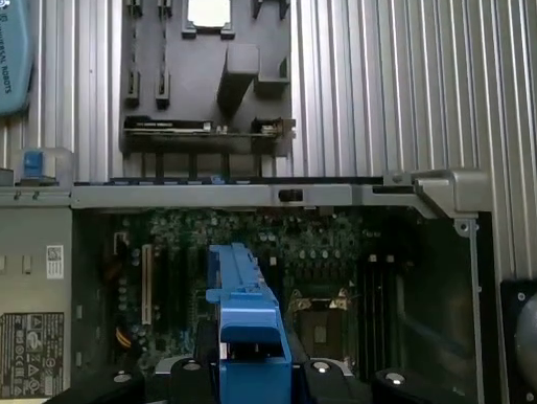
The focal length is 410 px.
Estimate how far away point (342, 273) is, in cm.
47.2
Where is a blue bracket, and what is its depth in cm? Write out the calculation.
Position in the image: (254, 386)
Opposite edges: (220, 337), (283, 328)
Apparent size = sqrt((283 - 220)^2 + (337 - 328)^2) = 64 px
Actual size: about 1.7 cm
Distance = focal length * actual size / apparent size = 410 * 1.7 / 64 = 10.9 cm
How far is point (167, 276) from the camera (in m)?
0.464
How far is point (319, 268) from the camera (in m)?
0.472
